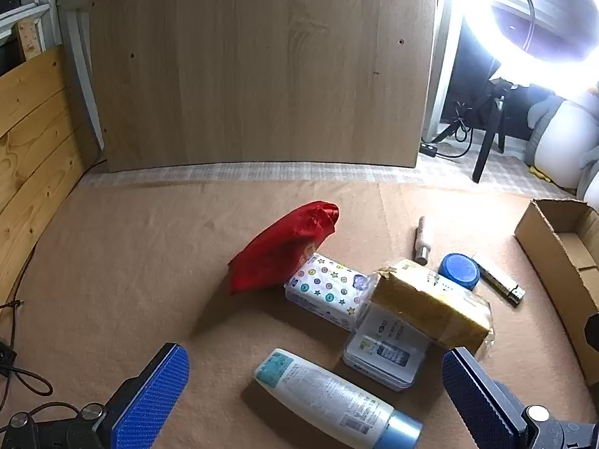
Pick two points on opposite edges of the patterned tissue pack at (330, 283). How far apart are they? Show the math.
Actual size ≈ 5.5 cm
Endpoints: (315, 314), (340, 264)
Size in the image = sqrt((340 - 315)^2 + (314 - 264)^2) = 56 px
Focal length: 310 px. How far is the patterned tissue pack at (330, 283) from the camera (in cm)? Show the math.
Depth = focal length * actual size / size in the image = 310 * 5.5 / 56 = 30.4 cm
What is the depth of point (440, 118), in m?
0.528
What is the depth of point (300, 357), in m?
0.256
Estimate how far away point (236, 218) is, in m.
0.388
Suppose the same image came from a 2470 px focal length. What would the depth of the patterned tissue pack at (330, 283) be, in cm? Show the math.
Depth = focal length * actual size / size in the image = 2470 * 5.5 / 56 = 242.6 cm
